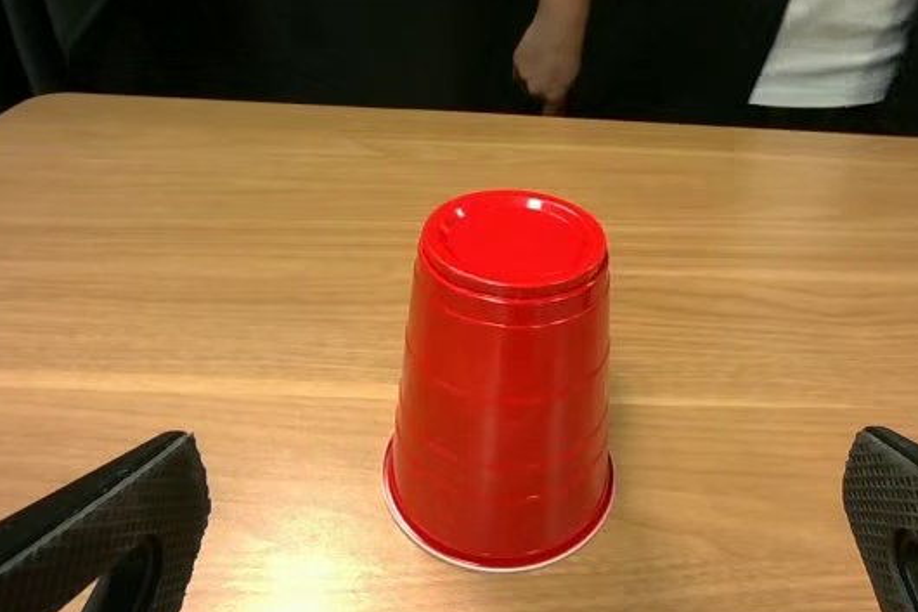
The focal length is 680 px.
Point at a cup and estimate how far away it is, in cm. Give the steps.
Position in the image: (499, 467)
Opposite edges: (498, 191), (498, 571)
Apparent size = 571 - 191 = 380 px
Physical size ~ 13.6 cm
Depth = focal length * physical size / apparent size = 680 * 13.6 / 380 = 24.3 cm
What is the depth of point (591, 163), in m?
0.538
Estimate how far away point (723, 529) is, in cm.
26.2
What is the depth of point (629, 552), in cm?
25.1
